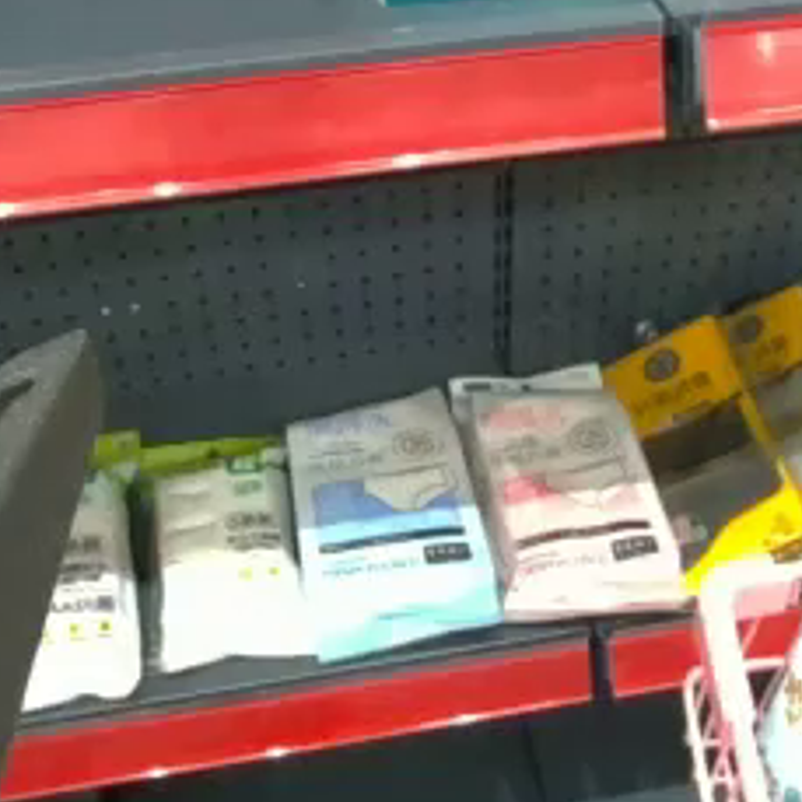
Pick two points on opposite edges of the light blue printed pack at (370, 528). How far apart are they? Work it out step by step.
Actual size ≈ 11.4 cm
Edges: (299, 545), (473, 504)
Size in pixels = √((473 − 299)² + (545 − 504)²) = 179 px
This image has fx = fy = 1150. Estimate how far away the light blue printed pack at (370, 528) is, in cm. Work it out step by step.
Depth = focal length × actual size / size in pixels = 1150 × 11.4 / 179 = 73.2 cm
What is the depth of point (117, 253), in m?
0.787
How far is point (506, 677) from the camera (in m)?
0.723
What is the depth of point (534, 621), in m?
0.714
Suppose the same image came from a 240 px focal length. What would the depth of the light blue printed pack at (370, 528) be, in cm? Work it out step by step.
Depth = focal length × actual size / size in pixels = 240 × 11.4 / 179 = 15.3 cm
